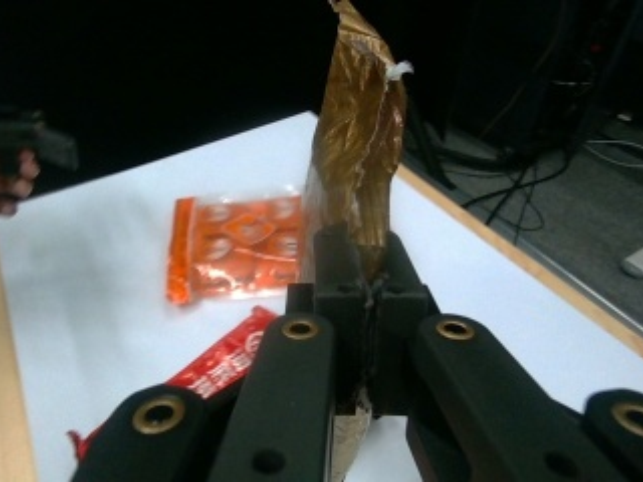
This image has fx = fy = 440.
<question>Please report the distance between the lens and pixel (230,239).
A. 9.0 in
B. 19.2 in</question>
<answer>B</answer>
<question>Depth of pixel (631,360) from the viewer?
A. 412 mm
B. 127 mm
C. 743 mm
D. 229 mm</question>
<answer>A</answer>
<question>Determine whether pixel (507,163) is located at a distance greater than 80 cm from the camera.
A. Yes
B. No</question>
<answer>A</answer>
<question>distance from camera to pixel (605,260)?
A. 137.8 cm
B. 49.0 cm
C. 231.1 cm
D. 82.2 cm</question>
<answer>A</answer>
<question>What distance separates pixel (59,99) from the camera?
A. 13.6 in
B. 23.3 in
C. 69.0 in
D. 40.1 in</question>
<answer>D</answer>
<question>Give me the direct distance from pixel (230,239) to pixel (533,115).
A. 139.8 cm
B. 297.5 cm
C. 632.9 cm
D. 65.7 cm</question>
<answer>A</answer>
